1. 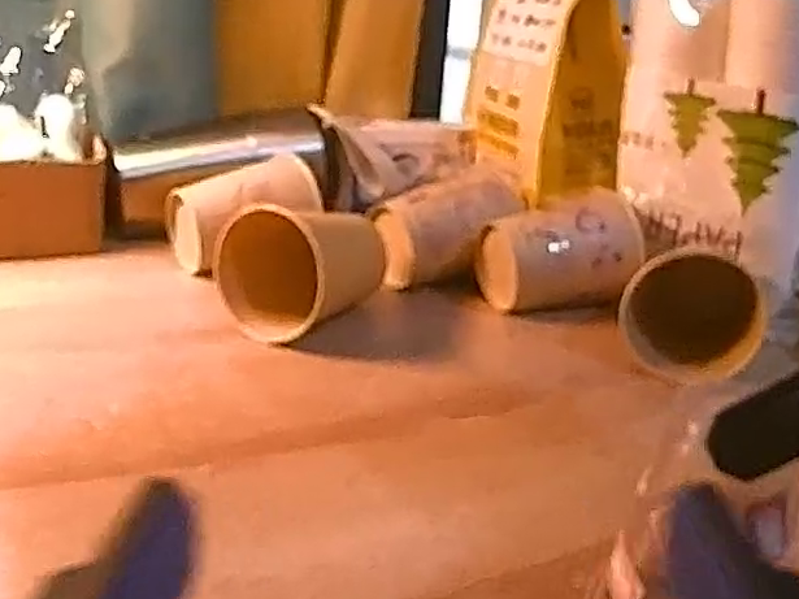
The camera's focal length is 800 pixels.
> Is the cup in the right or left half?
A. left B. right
B.
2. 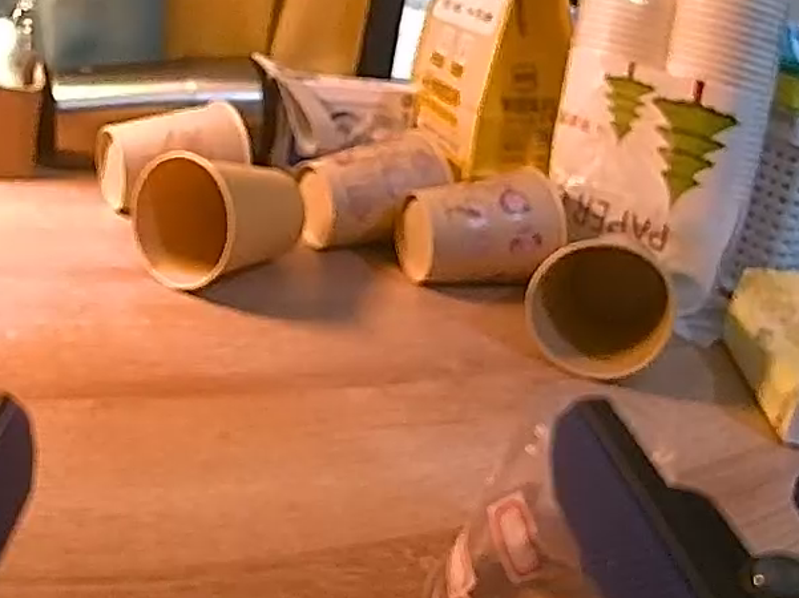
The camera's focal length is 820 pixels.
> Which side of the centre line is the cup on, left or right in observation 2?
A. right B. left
B.
